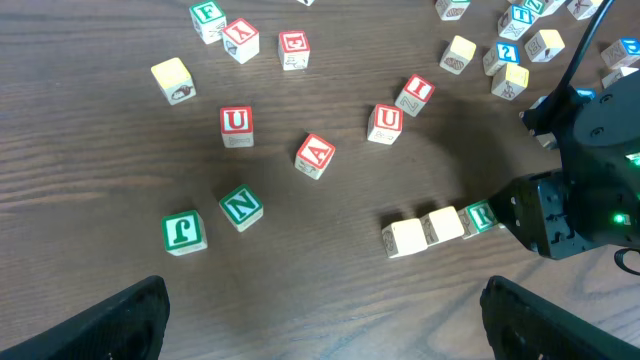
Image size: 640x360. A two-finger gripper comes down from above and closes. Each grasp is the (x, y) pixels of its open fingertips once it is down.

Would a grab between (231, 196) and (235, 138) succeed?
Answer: No

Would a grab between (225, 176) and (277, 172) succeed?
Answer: No

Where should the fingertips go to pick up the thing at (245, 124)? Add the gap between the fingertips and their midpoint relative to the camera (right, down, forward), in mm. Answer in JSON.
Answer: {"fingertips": [[212, 133], [263, 130]], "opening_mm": 51, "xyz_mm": [-87, -50, 337]}

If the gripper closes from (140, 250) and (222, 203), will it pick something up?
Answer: No

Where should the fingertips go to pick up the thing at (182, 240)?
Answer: [[157, 242], [217, 229]]

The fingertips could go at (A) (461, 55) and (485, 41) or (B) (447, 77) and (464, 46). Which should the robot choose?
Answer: B

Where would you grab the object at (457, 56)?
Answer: [[435, 50], [471, 68]]

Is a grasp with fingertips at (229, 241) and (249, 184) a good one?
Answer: Yes

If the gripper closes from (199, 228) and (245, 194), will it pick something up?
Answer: No

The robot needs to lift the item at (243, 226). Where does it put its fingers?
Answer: [[219, 229], [264, 195]]

